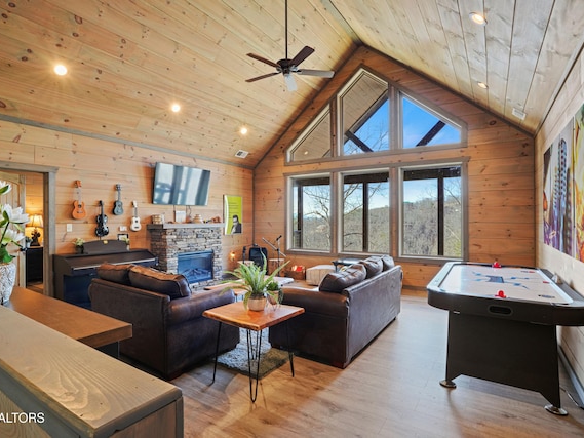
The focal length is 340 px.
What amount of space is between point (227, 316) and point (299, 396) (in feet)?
2.76

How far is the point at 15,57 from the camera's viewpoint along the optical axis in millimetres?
3894

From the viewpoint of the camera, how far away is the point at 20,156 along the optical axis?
181 inches

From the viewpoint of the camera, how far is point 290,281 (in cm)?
655

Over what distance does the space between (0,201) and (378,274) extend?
6.80 metres

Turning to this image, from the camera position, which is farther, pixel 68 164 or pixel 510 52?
pixel 68 164

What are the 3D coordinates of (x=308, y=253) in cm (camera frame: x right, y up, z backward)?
(37, -80, -787)

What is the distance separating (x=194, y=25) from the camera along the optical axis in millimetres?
4639

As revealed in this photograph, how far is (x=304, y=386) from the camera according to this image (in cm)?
285

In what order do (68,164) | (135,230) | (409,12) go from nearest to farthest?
(409,12) → (68,164) → (135,230)

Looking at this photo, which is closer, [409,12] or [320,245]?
[409,12]

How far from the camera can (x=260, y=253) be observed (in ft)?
27.3

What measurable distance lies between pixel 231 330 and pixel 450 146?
5.19 m

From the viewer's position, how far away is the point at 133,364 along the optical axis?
316cm

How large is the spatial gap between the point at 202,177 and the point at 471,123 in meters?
5.24

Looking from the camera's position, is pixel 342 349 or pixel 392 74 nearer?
pixel 342 349

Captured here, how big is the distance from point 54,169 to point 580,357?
255 inches

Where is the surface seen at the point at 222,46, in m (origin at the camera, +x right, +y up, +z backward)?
(-1.07, 2.62, -5.16)

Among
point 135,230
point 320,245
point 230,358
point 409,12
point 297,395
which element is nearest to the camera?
point 297,395

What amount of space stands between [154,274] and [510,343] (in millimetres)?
3007

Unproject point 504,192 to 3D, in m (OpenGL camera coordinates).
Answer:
(3.60, 0.45, -5.94)

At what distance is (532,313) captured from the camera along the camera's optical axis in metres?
2.35

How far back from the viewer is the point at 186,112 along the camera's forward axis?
5991mm
